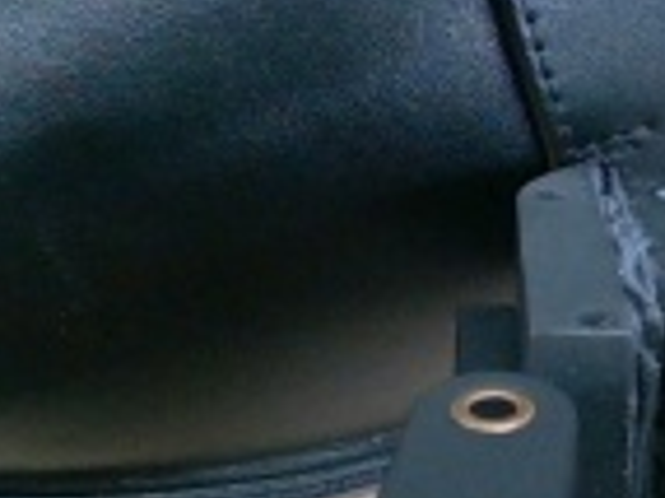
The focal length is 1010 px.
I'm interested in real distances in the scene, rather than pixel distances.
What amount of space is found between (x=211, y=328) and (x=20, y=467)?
1.04 inches

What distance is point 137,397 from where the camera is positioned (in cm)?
11.8

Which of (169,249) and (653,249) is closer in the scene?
(653,249)

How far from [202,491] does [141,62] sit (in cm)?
5.8

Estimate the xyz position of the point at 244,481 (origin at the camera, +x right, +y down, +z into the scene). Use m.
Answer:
(-0.011, 0.030, 0.134)

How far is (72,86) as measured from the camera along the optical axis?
0.098 meters

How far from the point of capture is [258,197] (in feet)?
0.342

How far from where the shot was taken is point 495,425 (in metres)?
0.072

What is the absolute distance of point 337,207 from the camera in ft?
0.353

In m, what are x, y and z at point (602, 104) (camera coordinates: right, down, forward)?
(0.030, -0.016, 0.108)

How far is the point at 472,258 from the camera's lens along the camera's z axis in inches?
4.67

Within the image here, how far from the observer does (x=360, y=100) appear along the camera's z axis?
0.102 m

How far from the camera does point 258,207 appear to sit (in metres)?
0.105

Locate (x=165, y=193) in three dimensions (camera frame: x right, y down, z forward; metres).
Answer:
(-0.016, -0.006, 0.104)

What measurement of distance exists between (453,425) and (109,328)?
0.213ft

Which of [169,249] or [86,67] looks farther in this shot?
[169,249]

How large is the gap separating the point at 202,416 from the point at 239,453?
1.2 cm

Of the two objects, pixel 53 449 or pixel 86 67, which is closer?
pixel 86 67

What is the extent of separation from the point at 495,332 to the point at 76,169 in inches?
1.68

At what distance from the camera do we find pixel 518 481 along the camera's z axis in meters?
0.066

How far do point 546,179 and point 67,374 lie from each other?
0.206 ft
